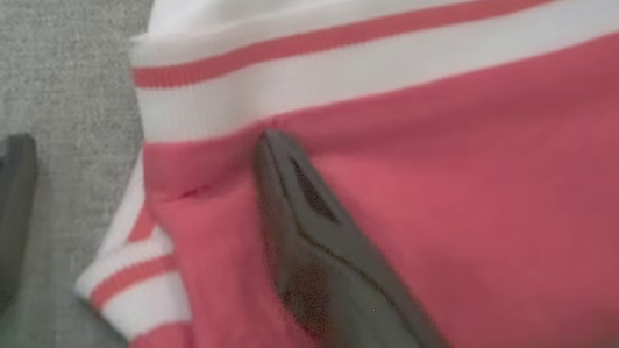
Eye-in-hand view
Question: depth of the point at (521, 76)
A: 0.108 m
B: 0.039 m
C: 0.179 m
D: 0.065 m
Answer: A

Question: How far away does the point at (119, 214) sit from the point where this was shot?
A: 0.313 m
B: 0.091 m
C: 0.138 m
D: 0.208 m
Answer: B

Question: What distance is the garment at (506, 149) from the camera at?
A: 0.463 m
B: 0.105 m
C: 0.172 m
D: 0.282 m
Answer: B

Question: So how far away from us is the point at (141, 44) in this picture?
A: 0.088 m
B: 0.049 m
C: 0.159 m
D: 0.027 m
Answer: A

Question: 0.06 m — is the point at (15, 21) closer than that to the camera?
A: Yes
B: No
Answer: B

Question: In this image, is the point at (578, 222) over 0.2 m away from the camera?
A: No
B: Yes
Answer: A

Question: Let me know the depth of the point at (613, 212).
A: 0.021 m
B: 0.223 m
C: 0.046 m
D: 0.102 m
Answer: D

